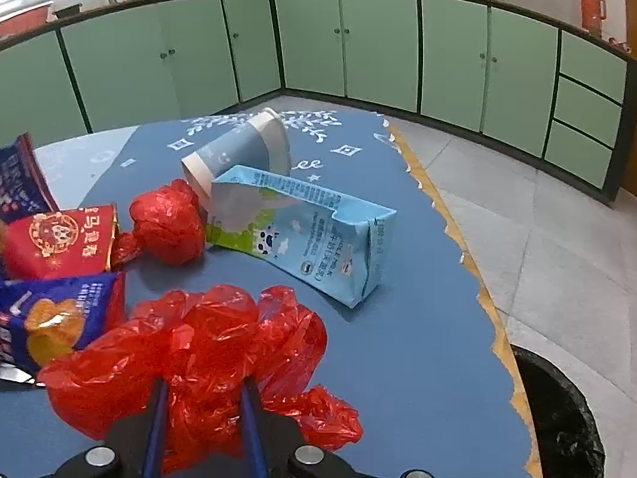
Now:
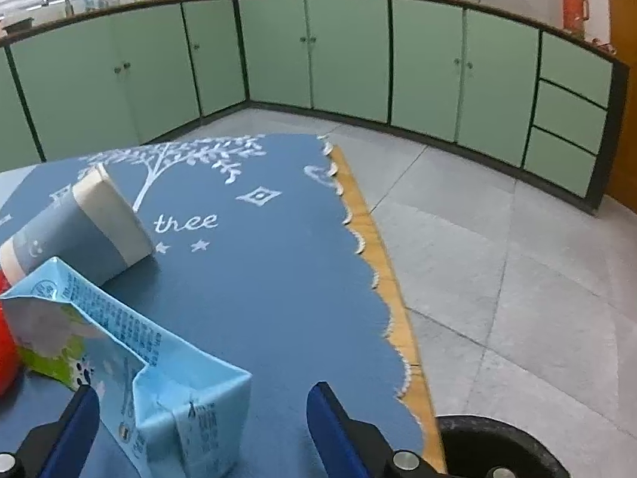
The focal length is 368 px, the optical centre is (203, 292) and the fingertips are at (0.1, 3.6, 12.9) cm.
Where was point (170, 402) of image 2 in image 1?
[364, 218]
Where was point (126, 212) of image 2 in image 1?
[284, 141]
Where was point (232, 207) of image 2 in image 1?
[329, 156]
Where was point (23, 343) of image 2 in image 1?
[214, 222]
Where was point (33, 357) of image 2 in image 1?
[219, 233]
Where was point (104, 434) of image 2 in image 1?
[285, 275]
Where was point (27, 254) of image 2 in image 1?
[216, 162]
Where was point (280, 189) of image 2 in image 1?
[360, 147]
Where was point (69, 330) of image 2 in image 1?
[260, 207]
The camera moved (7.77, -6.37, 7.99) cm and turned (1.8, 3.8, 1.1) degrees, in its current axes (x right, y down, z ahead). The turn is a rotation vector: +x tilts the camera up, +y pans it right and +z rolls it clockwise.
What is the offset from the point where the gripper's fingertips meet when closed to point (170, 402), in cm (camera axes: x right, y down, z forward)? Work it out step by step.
Match in image 1: (364, 218)
Lens distortion: too large to triangulate
Depth by eye ≈ 9.7 cm
Right of the camera = (x − centre x) × depth ÷ focal length = (170 − 203) × 9.7 ÷ 368 = -0.9 cm
Down from the camera = (y − centre y) × depth ÷ focal length = (402 − 292) × 9.7 ÷ 368 = 2.9 cm
From the fingertips = (right, down, depth) − fingertips = (-0.9, 2.9, 9.7) − (0.1, 3.6, 12.9) = (-1.0, -0.7, -3.2) cm
Between the fingers? maybe
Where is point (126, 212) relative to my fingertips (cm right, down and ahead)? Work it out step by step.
Match in image 1: (284, 141)
Lens distortion: too large to triangulate
Depth by eye ≈ 17.2 cm
Right of the camera ≈ -3.7 cm
Down from the camera ≈ -3.9 cm
From the fingertips = (right, down, depth) − fingertips = (-3.7, -3.9, 17.2) − (0.1, 3.6, 12.9) = (-3.8, -7.5, 4.3) cm
Between the fingers? no
